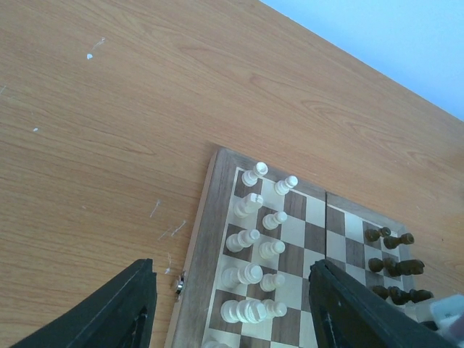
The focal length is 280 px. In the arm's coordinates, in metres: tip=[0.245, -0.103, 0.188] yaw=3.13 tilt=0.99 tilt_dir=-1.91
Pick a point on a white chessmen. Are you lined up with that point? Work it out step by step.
White chessmen: pixel (250, 177)
Spot straight below the gripper: (139, 304)
Offset right in the picture ≈ 0.088 m
Offset up in the picture ≈ 0.121 m
Picture right, in the arm's axes = (cos(yaw), sin(yaw)) = (cos(3.13), sin(3.13)) = (-1.000, 0.012)
Picture up, in the arm's axes = (-sin(yaw), cos(yaw)) = (-0.012, -1.000)
Move = offset right * picture right + offset up * picture up = 0.088 * (-1.000, 0.012) + 0.121 * (-0.012, -1.000) = (-0.089, -0.120) m
New position = tip + move = (0.245, -0.103) + (-0.089, -0.120) = (0.156, -0.223) m
Distance to move = sqrt((-0.089)^2 + (-0.120)^2) = 0.149 m
Lined up (within 0.02 m)? 0.149 >= 0.02, so no
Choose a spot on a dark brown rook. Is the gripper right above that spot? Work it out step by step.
Dark brown rook: pixel (390, 242)
Spot straight below the gripper: (139, 304)
Offset right in the picture ≈ 0.288 m
Offset up in the picture ≈ 0.075 m
Picture right, in the arm's axes = (cos(yaw), sin(yaw)) = (cos(3.13), sin(3.13)) = (-1.000, 0.012)
Picture up, in the arm's axes = (-sin(yaw), cos(yaw)) = (-0.012, -1.000)
Move = offset right * picture right + offset up * picture up = 0.288 * (-1.000, 0.012) + 0.075 * (-0.012, -1.000) = (-0.289, -0.072) m
New position = tip + move = (0.245, -0.103) + (-0.289, -0.072) = (-0.044, -0.175) m
Distance to move = sqrt((-0.289)^2 + (-0.072)^2) = 0.298 m
Lined up (within 0.02 m)? 0.298 >= 0.02, so no
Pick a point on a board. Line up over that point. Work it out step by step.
Board: pixel (324, 226)
Spot straight below the gripper: (139, 304)
Offset right in the picture ≈ 0.189 m
Offset up in the picture ≈ 0.085 m
Picture right, in the arm's axes = (cos(yaw), sin(yaw)) = (cos(3.13), sin(3.13)) = (-1.000, 0.012)
Picture up, in the arm's axes = (-sin(yaw), cos(yaw)) = (-0.012, -1.000)
Move = offset right * picture right + offset up * picture up = 0.189 * (-1.000, 0.012) + 0.085 * (-0.012, -1.000) = (-0.190, -0.083) m
New position = tip + move = (0.245, -0.103) + (-0.190, -0.083) = (0.055, -0.186) m
Distance to move = sqrt((-0.190)^2 + (-0.083)^2) = 0.207 m
Already lined up (within 0.02 m)? 0.207 >= 0.02, so no
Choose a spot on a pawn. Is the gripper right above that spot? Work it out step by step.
Pawn: pixel (283, 186)
Spot straight below the gripper: (139, 304)
Offset right in the picture ≈ 0.128 m
Offset up in the picture ≈ 0.118 m
Picture right, in the arm's axes = (cos(yaw), sin(yaw)) = (cos(3.13), sin(3.13)) = (-1.000, 0.012)
Picture up, in the arm's axes = (-sin(yaw), cos(yaw)) = (-0.012, -1.000)
Move = offset right * picture right + offset up * picture up = 0.128 * (-1.000, 0.012) + 0.118 * (-0.012, -1.000) = (-0.129, -0.116) m
New position = tip + move = (0.245, -0.103) + (-0.129, -0.116) = (0.116, -0.219) m
Distance to move = sqrt((-0.129)^2 + (-0.116)^2) = 0.173 m
Lined up (within 0.02 m)? 0.173 >= 0.02, so no
